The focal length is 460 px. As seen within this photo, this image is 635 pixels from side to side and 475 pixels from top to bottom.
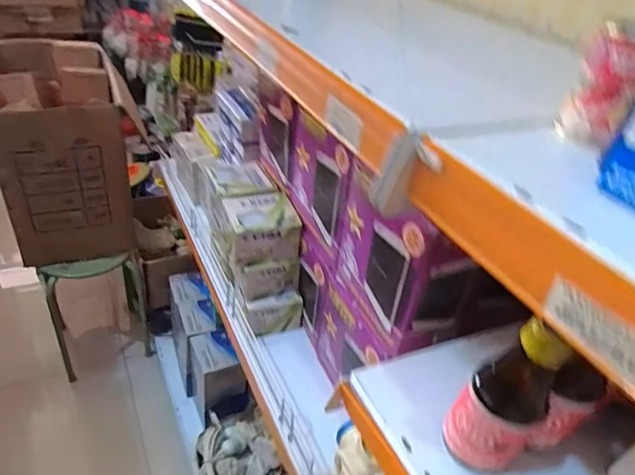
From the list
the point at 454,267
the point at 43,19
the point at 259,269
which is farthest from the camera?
the point at 43,19

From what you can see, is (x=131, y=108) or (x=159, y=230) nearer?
(x=131, y=108)

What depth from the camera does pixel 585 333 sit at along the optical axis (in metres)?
0.204

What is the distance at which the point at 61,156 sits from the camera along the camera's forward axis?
44.58 inches

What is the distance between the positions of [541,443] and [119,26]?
2.615 m

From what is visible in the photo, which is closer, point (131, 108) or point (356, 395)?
point (356, 395)

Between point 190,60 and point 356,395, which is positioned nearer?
point 356,395

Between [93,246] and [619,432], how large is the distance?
1352mm

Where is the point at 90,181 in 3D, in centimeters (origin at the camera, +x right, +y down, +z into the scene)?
(-61.0, -15.1, 120.5)

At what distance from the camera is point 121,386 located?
5.188ft

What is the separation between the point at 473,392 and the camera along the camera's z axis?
330 millimetres

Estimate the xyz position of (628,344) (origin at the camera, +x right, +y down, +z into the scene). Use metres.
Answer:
(0.121, 0.043, 0.189)

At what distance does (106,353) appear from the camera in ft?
5.845

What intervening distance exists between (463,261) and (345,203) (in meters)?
0.171

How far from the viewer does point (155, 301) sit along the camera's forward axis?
1519 mm

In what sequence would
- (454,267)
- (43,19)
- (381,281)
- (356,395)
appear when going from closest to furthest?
(356,395) < (454,267) < (381,281) < (43,19)

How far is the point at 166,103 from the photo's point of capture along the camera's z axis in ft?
6.966

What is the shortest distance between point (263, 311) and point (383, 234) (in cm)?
31.7

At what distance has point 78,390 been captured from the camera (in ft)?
5.081

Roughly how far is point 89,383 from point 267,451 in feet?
2.741

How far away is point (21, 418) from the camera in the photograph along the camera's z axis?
1501mm

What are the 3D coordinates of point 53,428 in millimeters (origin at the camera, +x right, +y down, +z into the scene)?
(-953, 691, 1545)

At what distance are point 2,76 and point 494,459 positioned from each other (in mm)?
1599
